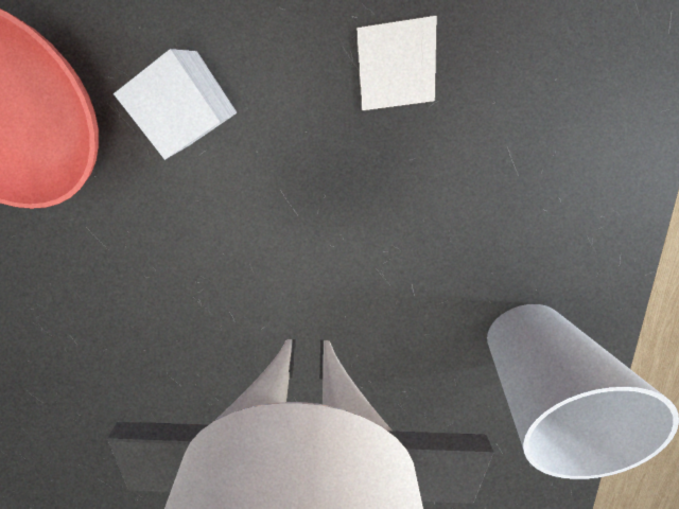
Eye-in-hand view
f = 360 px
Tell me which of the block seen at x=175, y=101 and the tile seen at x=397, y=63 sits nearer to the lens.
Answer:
the block
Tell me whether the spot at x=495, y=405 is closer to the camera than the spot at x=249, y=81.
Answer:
nope
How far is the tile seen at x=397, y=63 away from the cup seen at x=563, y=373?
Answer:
21.8 centimetres
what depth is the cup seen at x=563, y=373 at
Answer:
23.6 centimetres
